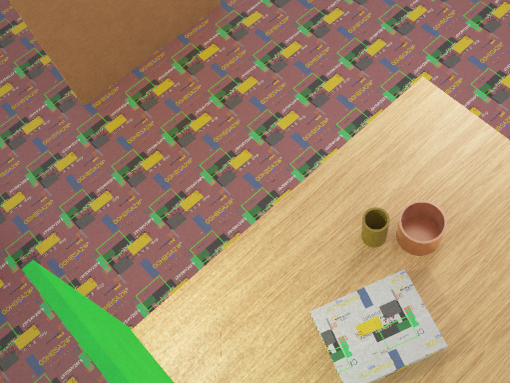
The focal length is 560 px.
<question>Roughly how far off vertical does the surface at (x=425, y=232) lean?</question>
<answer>90 deg</answer>
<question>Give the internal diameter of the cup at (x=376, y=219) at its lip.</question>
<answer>4.5 centimeters</answer>
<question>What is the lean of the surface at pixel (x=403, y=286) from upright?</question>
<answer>90 deg</answer>
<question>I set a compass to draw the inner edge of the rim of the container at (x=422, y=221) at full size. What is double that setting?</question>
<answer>8.6 centimeters</answer>
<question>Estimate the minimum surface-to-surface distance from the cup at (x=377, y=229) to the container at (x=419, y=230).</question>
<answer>1.9 centimeters</answer>
